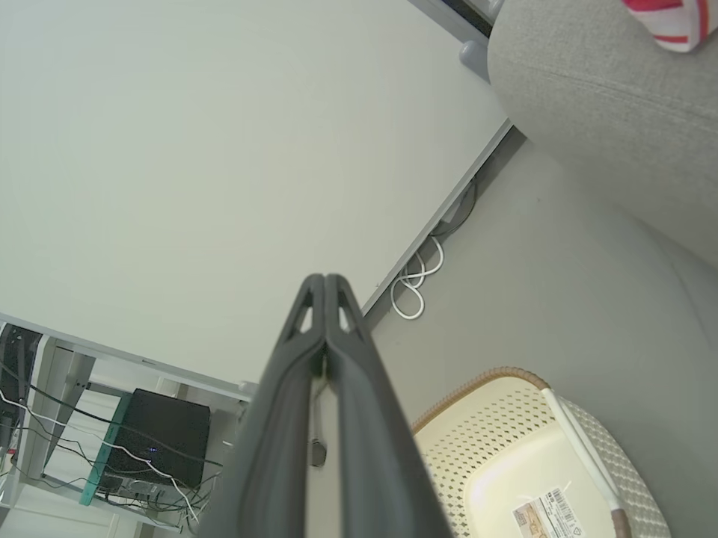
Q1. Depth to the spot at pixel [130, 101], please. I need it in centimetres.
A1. 58.5 centimetres.

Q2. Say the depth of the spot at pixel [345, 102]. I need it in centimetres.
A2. 65.8 centimetres.

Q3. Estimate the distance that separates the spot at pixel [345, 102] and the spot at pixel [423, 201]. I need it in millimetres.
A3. 266 millimetres.

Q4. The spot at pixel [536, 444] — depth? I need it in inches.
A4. 20.2 inches.

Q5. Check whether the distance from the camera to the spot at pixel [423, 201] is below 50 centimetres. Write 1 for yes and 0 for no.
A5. 0

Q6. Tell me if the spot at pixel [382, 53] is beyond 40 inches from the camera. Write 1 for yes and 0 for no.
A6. 0

